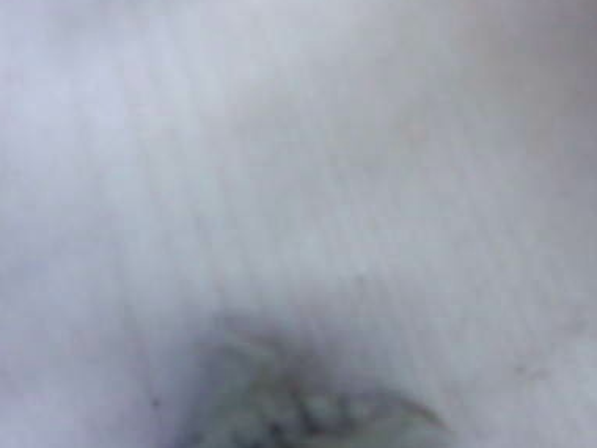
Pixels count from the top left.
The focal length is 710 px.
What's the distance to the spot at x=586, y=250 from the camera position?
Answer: 0.096 meters
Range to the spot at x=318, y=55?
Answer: 0.100 meters
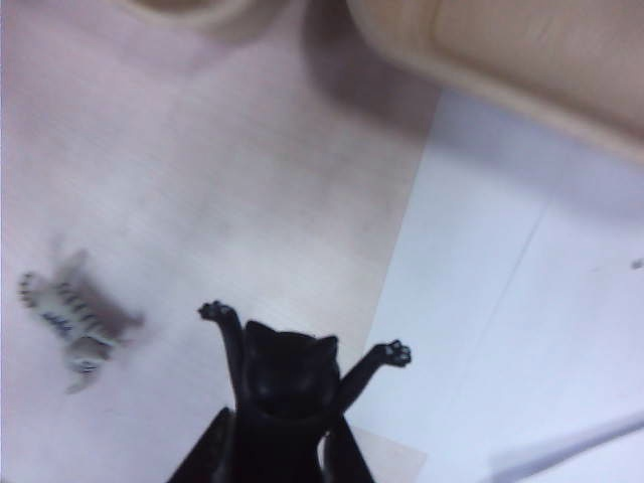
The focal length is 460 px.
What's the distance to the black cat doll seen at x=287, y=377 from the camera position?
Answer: 0.086 meters
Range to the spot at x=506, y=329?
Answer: 0.194 meters
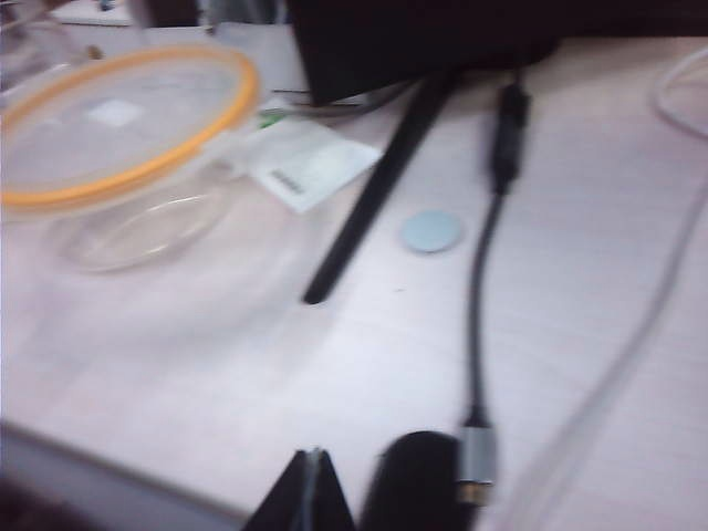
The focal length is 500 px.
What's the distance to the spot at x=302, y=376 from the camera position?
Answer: 0.232 meters
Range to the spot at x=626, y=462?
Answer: 0.185 meters
